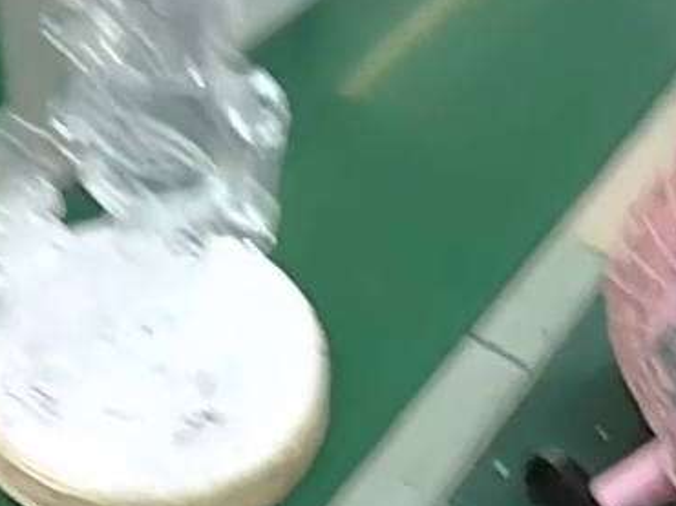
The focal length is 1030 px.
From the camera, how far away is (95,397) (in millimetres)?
532

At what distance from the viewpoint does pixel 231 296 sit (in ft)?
1.97

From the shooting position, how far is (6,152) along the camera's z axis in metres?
0.72

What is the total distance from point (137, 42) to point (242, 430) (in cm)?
22.4

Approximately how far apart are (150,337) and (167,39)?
20.5 centimetres

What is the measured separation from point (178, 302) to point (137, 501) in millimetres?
123

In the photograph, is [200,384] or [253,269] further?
[253,269]

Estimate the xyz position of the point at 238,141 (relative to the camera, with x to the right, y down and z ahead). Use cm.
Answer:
(-4.5, -4.9, 45.3)

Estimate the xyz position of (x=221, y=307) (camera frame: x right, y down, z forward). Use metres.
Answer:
(-0.068, 0.032, 0.597)

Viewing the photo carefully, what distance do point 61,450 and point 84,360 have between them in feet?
0.17

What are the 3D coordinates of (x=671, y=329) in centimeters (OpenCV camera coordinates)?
(15.2, 3.7, 51.5)

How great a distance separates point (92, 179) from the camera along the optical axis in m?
0.50

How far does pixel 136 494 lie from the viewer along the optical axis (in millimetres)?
523

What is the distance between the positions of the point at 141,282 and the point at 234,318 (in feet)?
0.19

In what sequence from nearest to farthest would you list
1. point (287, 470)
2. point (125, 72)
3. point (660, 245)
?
point (125, 72), point (660, 245), point (287, 470)

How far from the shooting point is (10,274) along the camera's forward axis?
0.55 m

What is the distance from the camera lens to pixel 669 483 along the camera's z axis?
549 millimetres

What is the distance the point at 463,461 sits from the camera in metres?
0.60

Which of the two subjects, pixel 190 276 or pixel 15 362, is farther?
pixel 190 276

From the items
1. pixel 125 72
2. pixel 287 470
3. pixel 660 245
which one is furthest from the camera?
pixel 287 470

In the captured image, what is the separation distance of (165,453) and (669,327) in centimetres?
25.3

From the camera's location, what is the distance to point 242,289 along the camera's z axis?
0.60 meters
